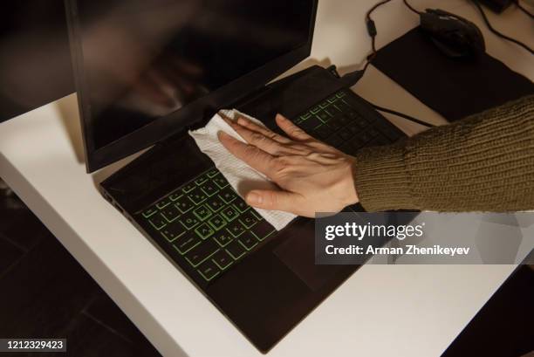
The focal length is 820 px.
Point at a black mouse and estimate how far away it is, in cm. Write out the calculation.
Location: (453, 33)
Edge pixels: (421, 15), (484, 51)
Size in the image = sqrt((484 - 421)^2 + (51 - 15)^2) = 73 px
Physical size ≈ 11.0 cm
Distance from the camera = focal length * physical size / size in the image = 820 * 11.0 / 73 = 123.6 cm
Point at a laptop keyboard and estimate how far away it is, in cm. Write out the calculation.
Location: (228, 216)
Edge pixels: (172, 247), (378, 116)
Size in the image = sqrt((378 - 172)^2 + (247 - 116)^2) = 244 px
Physical size ≈ 29.0 cm
Distance from the camera = focal length * physical size / size in the image = 820 * 29.0 / 244 = 97.5 cm
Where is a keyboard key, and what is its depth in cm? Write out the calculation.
Location: (201, 252)
Edge pixels: (188, 261), (216, 243)
Size in the image = sqrt((216 - 188)^2 + (261 - 243)^2) = 33 px
Physical size ≈ 3.9 cm
Distance from the camera = focal length * physical size / size in the image = 820 * 3.9 / 33 = 96.9 cm
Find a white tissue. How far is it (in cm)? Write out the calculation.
Location: (236, 165)
Edge pixels: (208, 123), (283, 227)
Size in the image = sqrt((283 - 208)^2 + (227 - 123)^2) = 128 px
Physical size ≈ 15.9 cm
Distance from the camera = focal length * physical size / size in the image = 820 * 15.9 / 128 = 101.9 cm
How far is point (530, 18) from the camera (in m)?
1.330
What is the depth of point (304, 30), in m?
1.061
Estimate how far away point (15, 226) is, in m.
1.559
